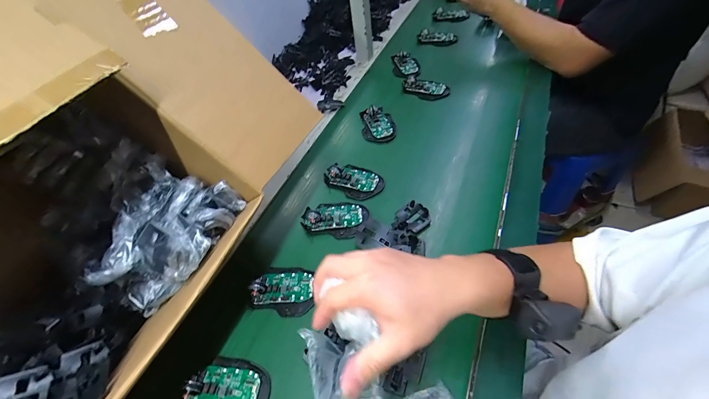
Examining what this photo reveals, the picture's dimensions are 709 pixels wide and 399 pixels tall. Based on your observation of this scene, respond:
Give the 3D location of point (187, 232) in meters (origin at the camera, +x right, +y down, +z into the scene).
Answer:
(-0.205, 0.041, 0.371)

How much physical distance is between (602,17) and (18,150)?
3.215ft

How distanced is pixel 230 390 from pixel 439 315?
29.0 cm

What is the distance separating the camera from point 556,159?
37.31 inches

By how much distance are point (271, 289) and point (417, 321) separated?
269mm

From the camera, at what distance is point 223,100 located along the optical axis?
439 millimetres

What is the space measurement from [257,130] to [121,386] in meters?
0.329

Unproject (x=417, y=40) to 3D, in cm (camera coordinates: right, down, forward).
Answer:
(18.2, -46.1, 87.8)

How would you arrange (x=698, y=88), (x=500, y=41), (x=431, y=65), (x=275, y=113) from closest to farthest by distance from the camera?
1. (x=275, y=113)
2. (x=500, y=41)
3. (x=431, y=65)
4. (x=698, y=88)

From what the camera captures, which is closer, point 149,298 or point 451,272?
point 451,272

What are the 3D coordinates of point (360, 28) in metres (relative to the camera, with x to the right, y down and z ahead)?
(0.017, -0.456, 0.807)

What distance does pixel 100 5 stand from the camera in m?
0.354

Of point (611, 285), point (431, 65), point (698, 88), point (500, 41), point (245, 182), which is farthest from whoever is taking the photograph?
point (698, 88)

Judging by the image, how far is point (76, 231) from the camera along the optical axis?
0.393 meters

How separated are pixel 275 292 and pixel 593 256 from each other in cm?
39.7

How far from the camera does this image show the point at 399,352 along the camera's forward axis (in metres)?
0.251

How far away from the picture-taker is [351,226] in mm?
508

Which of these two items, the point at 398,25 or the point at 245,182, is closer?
the point at 245,182

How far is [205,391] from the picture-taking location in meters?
0.375

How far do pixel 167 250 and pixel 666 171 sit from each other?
5.594ft

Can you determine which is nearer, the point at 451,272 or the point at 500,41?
the point at 451,272

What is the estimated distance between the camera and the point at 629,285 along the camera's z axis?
27.3 cm

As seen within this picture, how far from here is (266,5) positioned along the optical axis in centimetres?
104.2
